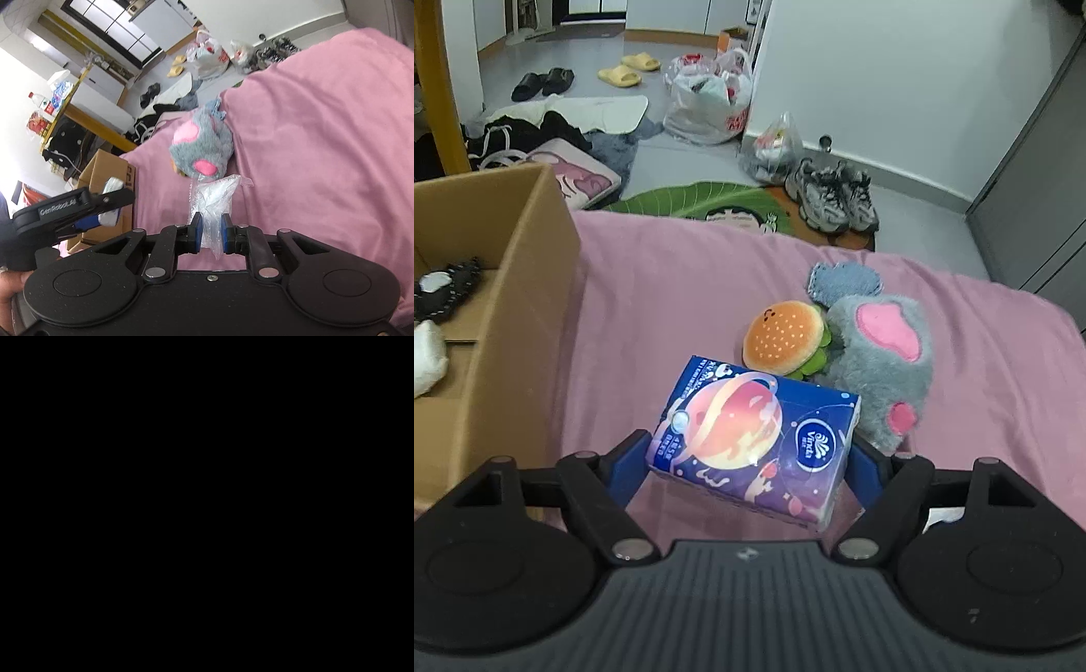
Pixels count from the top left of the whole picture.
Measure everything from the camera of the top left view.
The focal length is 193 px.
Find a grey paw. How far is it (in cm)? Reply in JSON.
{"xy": [204, 150], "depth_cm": 21.8}
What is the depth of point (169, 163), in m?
0.344
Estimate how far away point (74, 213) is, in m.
0.121
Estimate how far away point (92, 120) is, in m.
0.900
